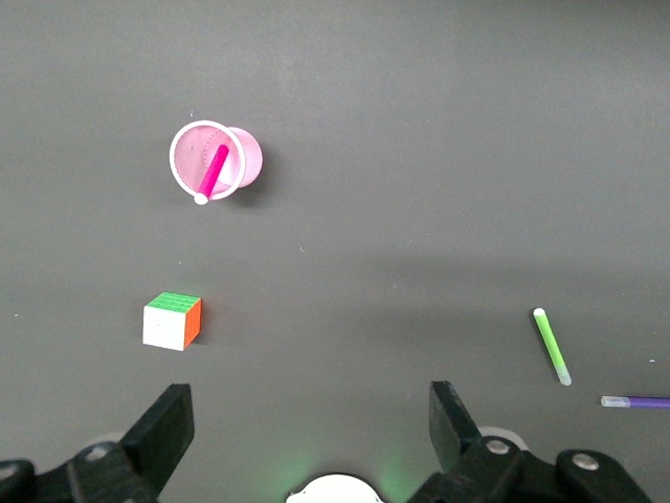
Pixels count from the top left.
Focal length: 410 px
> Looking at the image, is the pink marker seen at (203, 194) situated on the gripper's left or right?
Left
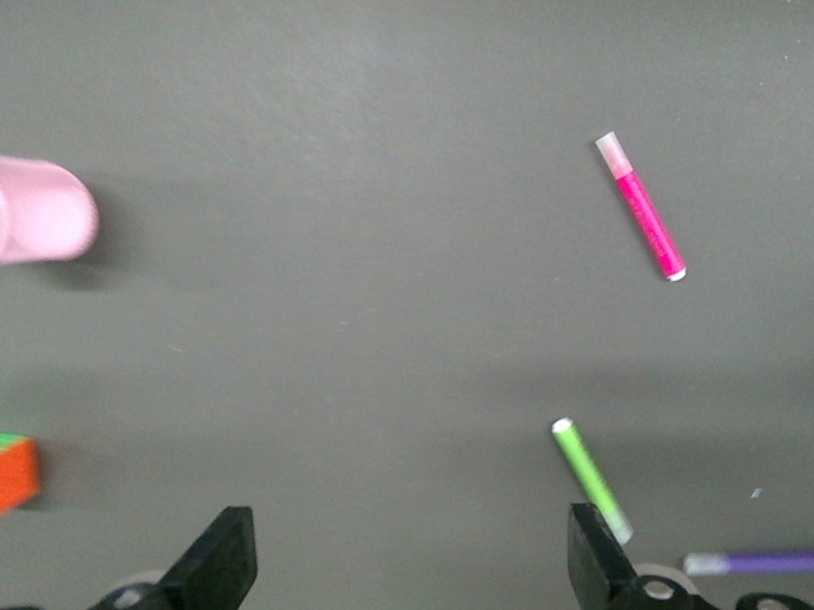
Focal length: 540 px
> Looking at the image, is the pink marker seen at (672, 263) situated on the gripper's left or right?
Right
